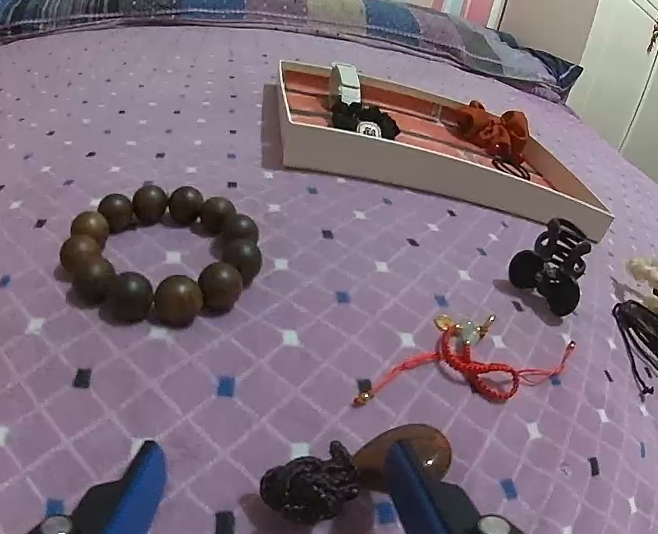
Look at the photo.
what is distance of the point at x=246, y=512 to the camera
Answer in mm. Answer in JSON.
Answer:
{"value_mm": 107}
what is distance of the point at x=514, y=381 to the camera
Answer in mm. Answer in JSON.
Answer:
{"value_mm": 172}
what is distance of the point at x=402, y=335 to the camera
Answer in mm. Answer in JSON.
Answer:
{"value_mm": 185}
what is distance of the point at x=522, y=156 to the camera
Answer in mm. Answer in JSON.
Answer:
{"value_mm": 503}
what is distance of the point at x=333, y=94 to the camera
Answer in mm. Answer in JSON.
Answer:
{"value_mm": 443}
